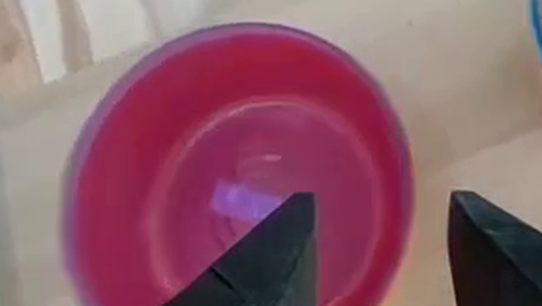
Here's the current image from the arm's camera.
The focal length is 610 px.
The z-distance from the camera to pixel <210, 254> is 0.247 m.
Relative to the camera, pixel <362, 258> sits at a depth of 0.221 m.
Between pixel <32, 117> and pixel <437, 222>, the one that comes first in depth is pixel <437, 222>.
